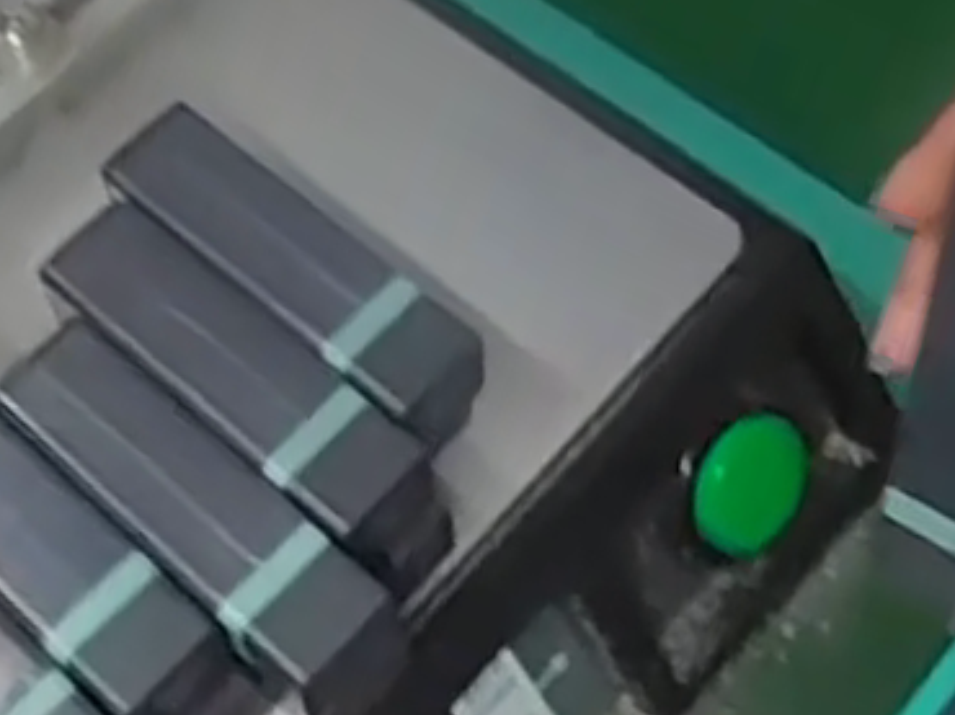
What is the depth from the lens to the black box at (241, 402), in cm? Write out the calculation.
Opposite edges: (84, 226), (445, 551)
True size across the view ≈ 10.4 cm
Size in pixels = √((445 − 84)² + (551 − 226)²) = 486 px
Focal length ≈ 1670 px
Depth = focal length × true size / size in pixels = 1670 × 10.4 / 486 = 35.7 cm
